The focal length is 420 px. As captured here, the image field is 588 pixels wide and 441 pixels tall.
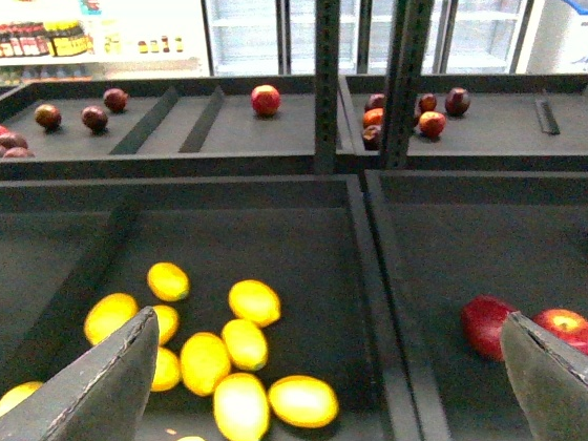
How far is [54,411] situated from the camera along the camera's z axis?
6.6 centimetres

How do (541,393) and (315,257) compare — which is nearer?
(541,393)

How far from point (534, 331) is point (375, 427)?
46.8 cm

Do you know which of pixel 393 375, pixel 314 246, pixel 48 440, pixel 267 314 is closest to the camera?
pixel 48 440

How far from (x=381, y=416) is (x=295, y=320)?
202 millimetres

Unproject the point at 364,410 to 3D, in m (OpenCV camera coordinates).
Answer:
(0.089, 0.239, 0.518)

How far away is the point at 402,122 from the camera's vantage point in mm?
853

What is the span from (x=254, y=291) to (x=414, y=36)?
1.738ft

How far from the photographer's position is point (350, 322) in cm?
63.9

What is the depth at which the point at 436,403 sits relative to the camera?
443 mm

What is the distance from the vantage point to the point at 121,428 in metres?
0.081

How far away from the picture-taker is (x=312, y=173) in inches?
37.47

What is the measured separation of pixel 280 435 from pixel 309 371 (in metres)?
0.096

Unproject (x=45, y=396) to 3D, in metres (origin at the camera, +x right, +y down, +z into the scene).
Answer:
(-0.042, 0.029, 0.069)

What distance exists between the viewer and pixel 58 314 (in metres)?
0.640

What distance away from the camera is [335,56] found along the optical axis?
0.789 m

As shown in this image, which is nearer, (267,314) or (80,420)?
(80,420)

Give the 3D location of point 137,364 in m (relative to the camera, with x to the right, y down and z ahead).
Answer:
(-0.033, 0.030, 0.086)

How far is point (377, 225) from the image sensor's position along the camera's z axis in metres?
0.735

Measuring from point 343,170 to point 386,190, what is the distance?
11.5cm

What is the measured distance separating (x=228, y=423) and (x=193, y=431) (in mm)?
60

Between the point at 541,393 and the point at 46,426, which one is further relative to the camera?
the point at 541,393

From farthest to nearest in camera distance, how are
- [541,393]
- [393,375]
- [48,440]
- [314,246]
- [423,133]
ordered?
[423,133]
[314,246]
[393,375]
[541,393]
[48,440]
